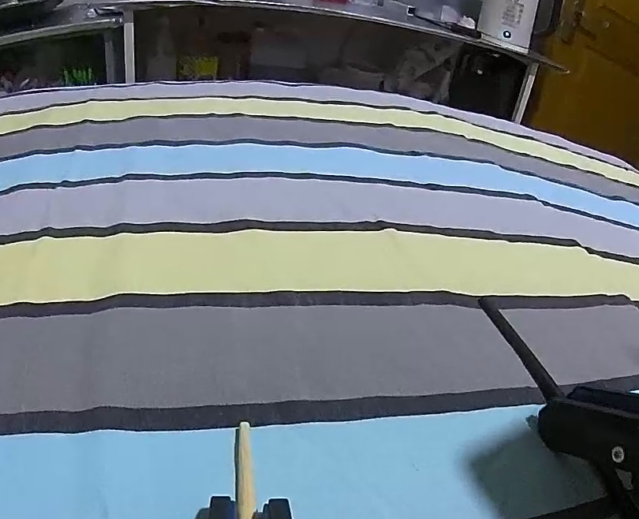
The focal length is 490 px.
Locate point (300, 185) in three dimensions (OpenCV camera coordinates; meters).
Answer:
(-0.010, -0.040, 0.262)

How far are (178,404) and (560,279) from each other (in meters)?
0.205

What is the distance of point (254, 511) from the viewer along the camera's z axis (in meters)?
0.110

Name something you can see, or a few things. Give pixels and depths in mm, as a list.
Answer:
- tablecloth (179,263): 192 mm
- bamboo chopstick (246,468): 122 mm

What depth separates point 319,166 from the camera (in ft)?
0.942

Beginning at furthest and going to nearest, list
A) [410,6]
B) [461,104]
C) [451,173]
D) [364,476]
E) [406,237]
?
1. [461,104]
2. [410,6]
3. [451,173]
4. [406,237]
5. [364,476]

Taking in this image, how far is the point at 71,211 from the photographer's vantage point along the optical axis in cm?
21.4

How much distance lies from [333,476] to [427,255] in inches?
5.08

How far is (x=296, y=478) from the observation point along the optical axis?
125 millimetres

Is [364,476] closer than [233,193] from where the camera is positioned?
Yes

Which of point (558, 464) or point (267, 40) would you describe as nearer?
point (558, 464)

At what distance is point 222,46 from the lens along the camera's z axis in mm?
1262

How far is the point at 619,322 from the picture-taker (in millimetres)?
223

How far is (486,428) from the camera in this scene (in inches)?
5.98

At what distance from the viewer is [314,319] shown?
7.03 inches

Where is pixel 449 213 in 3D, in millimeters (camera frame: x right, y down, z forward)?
(73, -28, 269)

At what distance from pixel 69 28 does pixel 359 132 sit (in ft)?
2.581

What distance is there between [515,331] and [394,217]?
88 millimetres
